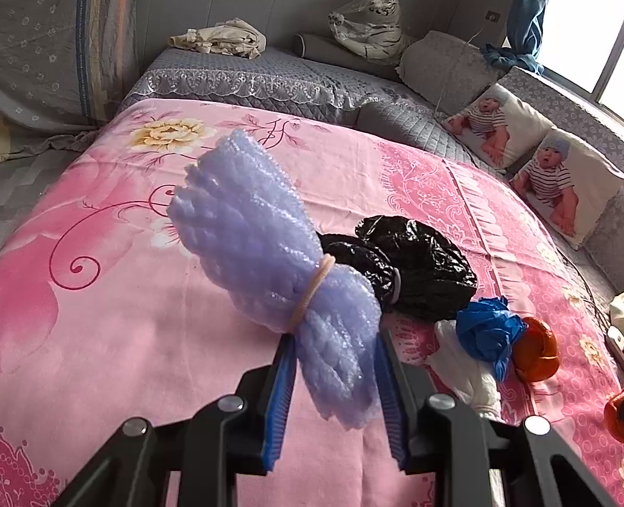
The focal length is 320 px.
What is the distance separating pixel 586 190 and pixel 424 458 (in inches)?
48.81

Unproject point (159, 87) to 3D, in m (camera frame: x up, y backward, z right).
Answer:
(0.639, -1.024, -0.596)

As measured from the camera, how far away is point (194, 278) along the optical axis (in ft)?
0.770

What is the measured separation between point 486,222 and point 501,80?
144.8 cm

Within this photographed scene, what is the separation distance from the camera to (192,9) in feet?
4.896

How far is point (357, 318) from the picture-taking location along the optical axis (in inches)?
4.64

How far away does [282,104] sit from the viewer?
1.217 m

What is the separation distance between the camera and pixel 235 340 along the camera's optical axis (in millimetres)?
208

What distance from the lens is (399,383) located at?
0.263ft

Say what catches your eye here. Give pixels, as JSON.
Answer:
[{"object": "purple foam net", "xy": [261, 233]}]

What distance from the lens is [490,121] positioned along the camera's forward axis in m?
1.135

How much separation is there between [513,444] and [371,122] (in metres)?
1.328

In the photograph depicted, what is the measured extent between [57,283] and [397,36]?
2.308m

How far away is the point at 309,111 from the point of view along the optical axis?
4.143 feet

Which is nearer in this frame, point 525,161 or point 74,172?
point 74,172

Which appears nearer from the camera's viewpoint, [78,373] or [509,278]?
[78,373]

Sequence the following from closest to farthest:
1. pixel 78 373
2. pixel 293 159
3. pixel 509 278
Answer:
1. pixel 78 373
2. pixel 509 278
3. pixel 293 159

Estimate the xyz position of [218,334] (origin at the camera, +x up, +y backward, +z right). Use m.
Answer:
(-0.054, -0.208, -0.064)
